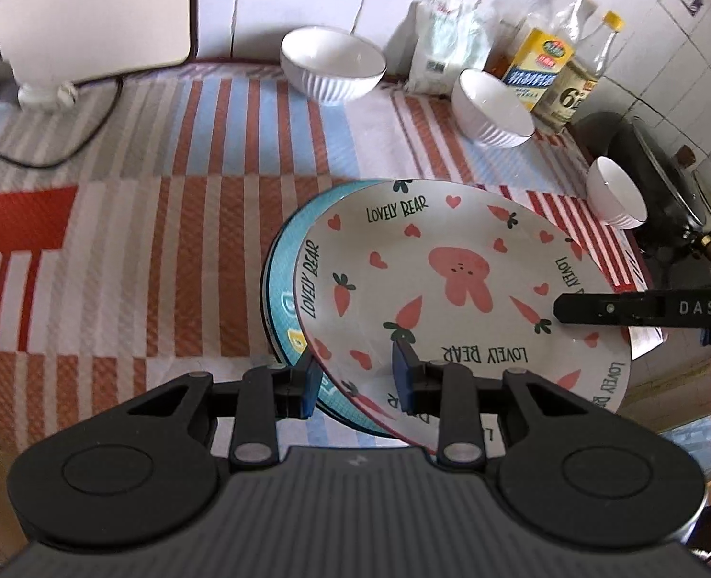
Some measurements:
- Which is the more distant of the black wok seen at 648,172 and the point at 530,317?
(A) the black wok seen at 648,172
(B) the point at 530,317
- A
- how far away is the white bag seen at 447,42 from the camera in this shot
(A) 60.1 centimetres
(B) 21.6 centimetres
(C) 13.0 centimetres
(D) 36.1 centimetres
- D
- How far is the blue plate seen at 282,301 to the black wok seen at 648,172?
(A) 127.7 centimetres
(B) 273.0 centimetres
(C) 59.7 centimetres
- C
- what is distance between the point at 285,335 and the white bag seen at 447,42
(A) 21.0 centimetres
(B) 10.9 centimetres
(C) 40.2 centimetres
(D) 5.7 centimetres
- C
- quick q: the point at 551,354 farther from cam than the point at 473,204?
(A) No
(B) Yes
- A
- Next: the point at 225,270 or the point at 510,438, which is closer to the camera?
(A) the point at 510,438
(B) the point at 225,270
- A
